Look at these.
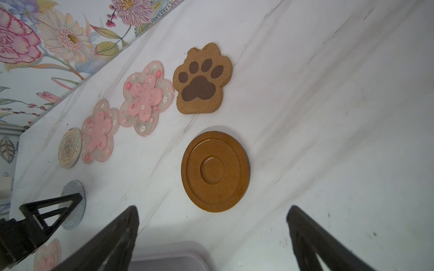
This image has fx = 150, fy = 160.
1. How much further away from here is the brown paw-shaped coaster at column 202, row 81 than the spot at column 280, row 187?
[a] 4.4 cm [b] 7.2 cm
[b]
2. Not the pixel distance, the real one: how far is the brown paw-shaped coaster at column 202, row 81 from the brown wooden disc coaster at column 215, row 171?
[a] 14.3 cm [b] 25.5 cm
[a]
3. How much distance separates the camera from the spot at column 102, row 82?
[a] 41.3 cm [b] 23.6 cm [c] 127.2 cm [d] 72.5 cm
[a]
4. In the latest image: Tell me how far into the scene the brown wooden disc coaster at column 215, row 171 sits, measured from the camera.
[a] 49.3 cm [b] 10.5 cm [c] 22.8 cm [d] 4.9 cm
[c]
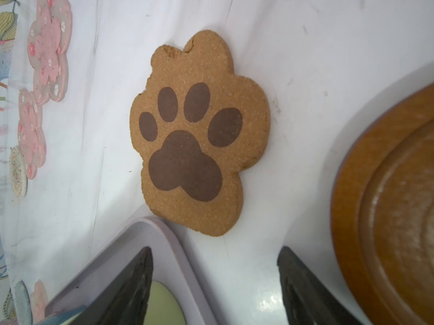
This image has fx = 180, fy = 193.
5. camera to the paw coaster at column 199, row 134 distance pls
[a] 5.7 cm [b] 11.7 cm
[b]
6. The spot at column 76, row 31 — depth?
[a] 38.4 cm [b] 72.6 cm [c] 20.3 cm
[c]
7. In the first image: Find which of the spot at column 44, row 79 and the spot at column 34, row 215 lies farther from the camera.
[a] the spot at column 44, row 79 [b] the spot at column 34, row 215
[a]
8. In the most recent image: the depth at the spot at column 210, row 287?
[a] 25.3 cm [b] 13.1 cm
[b]
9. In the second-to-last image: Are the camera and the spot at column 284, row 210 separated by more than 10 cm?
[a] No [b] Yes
[b]
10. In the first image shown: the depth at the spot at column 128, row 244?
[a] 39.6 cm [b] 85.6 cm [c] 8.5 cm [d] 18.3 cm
[c]
